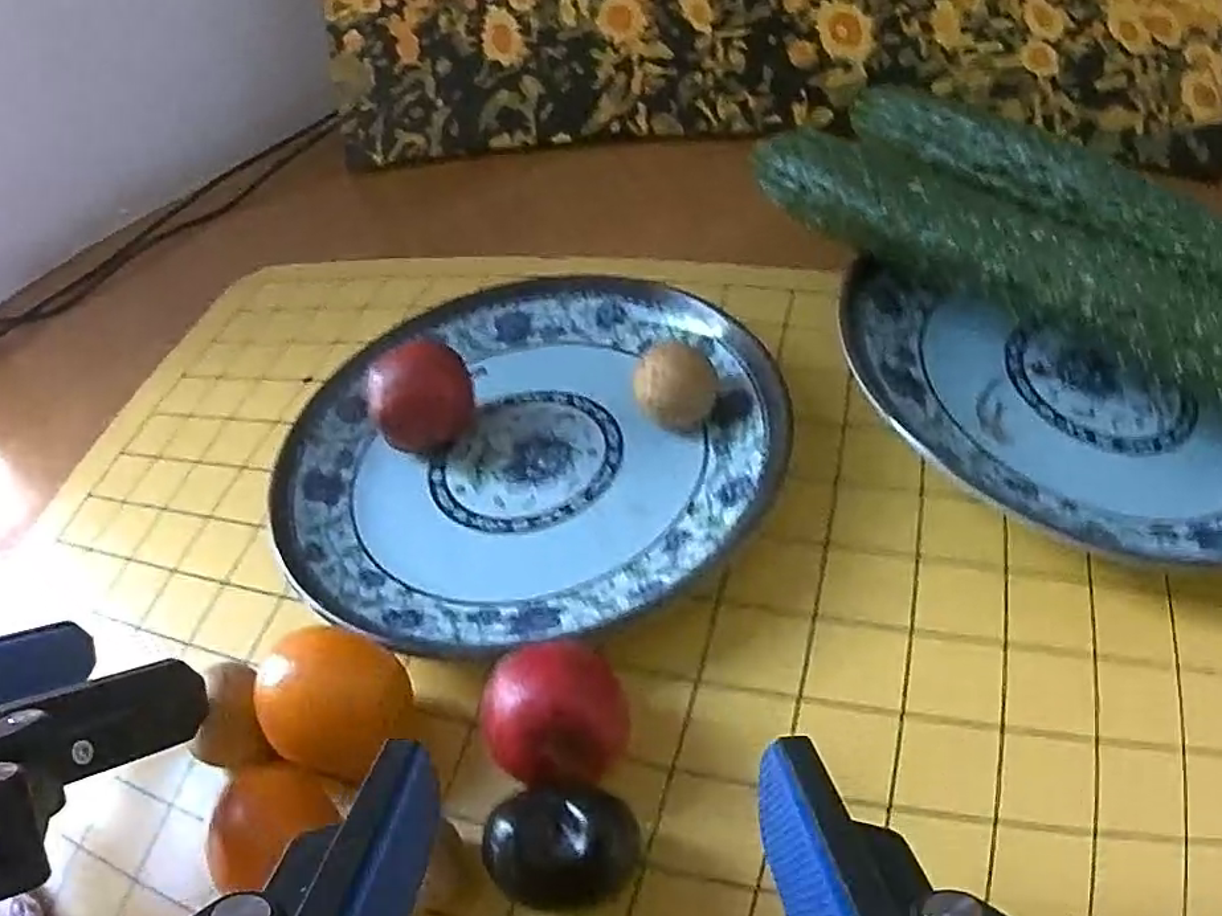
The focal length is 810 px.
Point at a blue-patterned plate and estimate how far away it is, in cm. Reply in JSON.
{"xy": [391, 573], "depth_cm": 21.0}
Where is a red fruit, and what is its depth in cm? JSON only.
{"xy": [420, 395], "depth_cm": 22.3}
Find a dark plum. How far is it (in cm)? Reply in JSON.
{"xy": [559, 847], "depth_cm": 13.6}
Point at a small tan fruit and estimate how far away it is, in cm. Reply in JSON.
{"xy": [675, 384], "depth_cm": 21.7}
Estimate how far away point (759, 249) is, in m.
0.300
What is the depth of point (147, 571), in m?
0.233
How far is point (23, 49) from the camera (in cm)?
34.1
